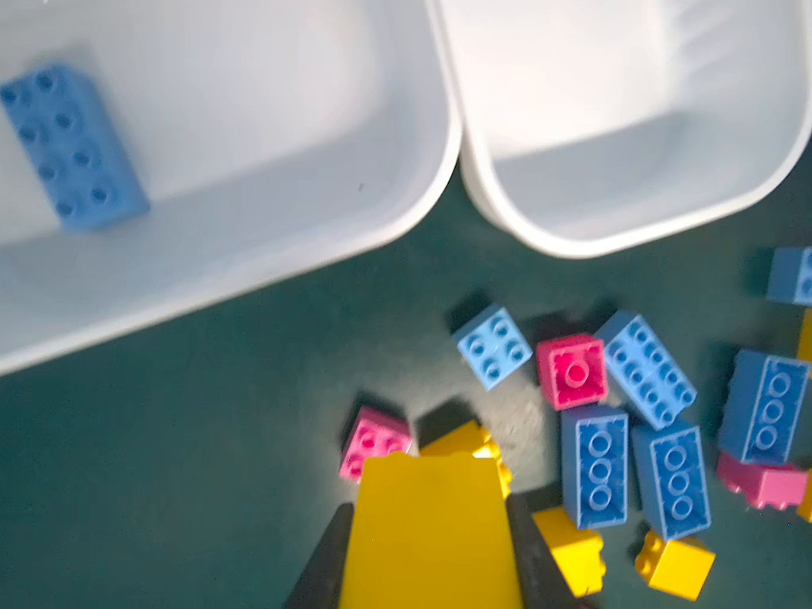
Q: Quick one: tapping the pink lego located at 572,372 to move it farther from the small pink brick located at 382,436. left or right side, as seen in the image? Answer in JSON.
A: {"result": "left"}
Q: If the photo were rotated a quarter turn clockwise, would the pink lego located at 572,372 end up nearer the top or bottom? Answer in JSON.
A: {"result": "bottom"}
